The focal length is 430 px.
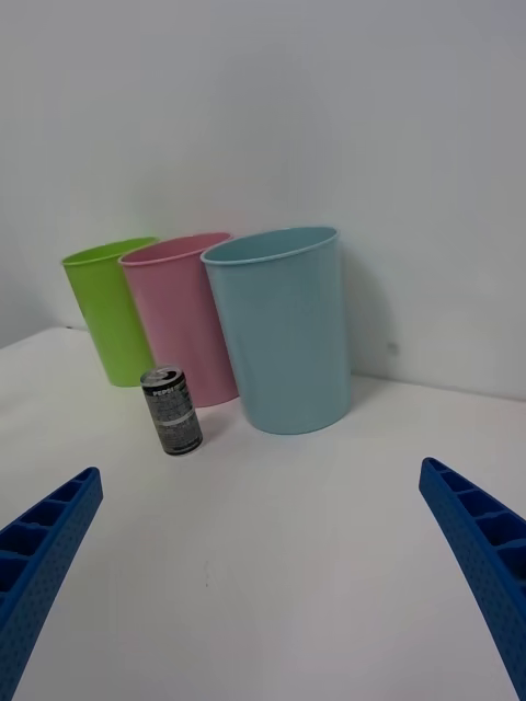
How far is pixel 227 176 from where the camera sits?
61.5cm

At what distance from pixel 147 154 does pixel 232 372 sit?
0.390 meters

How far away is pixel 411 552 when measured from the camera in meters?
0.354

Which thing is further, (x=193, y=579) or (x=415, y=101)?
(x=415, y=101)

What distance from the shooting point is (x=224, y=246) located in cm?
55.6

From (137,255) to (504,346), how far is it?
19.81 inches

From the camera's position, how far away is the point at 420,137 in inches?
17.92

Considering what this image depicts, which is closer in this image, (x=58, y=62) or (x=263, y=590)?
(x=263, y=590)

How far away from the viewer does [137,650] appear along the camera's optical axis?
12.63 inches

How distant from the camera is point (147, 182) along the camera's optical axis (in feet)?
2.333

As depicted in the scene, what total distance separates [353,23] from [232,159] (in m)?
0.218

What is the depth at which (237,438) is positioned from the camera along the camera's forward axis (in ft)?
1.793

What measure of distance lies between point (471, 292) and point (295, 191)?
0.254 metres

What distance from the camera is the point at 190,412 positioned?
0.522 m

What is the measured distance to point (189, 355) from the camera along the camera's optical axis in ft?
1.964

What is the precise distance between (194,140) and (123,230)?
25.3cm

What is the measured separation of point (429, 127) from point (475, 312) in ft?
0.693

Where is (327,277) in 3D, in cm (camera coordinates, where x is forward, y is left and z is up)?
(46.6, -7.4, 8.2)

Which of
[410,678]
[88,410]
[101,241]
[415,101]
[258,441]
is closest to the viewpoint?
[410,678]

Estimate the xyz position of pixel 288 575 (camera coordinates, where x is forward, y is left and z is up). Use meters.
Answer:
(0.355, -0.025, -0.184)

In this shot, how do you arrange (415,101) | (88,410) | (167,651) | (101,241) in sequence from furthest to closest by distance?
(101,241)
(88,410)
(415,101)
(167,651)

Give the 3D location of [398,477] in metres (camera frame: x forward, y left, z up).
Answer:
(0.435, -0.142, -0.125)
